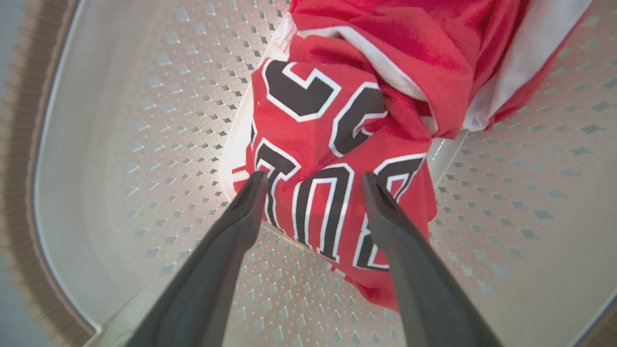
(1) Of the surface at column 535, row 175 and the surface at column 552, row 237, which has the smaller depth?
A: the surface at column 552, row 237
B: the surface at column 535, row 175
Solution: A: the surface at column 552, row 237
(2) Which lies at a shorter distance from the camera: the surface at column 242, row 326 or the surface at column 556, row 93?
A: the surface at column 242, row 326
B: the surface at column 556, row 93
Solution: A: the surface at column 242, row 326
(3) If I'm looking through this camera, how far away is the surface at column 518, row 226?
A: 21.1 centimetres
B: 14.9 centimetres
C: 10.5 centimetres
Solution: B: 14.9 centimetres
